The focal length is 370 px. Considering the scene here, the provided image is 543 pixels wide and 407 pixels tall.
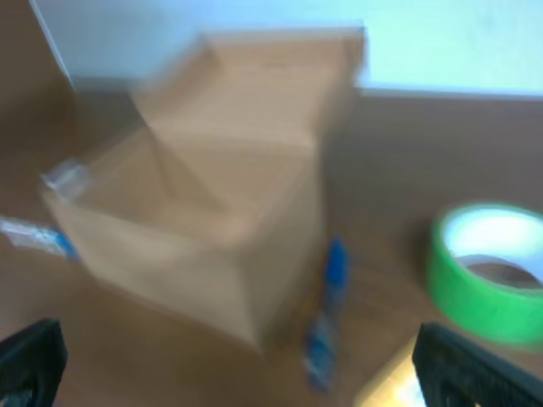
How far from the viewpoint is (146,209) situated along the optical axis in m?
0.401

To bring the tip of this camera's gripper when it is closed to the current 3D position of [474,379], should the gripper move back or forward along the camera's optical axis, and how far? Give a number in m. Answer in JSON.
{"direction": "back", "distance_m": 0.019}

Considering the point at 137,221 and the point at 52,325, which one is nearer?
the point at 52,325

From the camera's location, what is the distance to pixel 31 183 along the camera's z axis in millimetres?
521

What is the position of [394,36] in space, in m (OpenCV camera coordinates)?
(0.183, -0.250, 0.564)

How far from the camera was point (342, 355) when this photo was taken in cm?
26.7

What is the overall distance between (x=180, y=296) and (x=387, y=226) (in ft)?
0.675

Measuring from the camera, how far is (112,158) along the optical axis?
1.142 ft

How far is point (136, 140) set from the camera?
37.0cm

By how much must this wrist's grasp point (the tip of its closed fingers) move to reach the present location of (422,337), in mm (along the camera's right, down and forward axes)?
(46, -1, 2)

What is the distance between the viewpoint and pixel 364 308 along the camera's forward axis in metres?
0.296

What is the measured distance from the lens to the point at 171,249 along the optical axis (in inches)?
9.52

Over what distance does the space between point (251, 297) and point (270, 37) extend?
29.1 centimetres

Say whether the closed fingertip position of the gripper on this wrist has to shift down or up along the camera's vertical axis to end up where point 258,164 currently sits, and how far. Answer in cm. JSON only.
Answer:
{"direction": "up", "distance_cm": 7.1}

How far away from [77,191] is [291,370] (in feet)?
0.770

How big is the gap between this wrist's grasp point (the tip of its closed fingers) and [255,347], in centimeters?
19.9

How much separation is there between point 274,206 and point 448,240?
0.141 metres

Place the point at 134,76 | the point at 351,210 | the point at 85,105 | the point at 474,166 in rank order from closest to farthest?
1. the point at 351,210
2. the point at 474,166
3. the point at 85,105
4. the point at 134,76

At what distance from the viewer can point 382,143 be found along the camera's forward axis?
1.586 ft

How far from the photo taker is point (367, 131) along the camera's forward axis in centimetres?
51.0

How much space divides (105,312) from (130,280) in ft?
0.141

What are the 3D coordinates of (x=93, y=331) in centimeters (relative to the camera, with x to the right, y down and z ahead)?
(-15.4, 11.1, 30.4)

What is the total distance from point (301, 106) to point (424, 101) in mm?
294

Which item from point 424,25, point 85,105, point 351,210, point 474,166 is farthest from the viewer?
point 85,105

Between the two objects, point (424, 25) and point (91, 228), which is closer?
point (91, 228)

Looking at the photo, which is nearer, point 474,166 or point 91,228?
point 91,228

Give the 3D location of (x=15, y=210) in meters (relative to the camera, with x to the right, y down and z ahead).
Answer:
(-0.348, 0.010, 0.469)
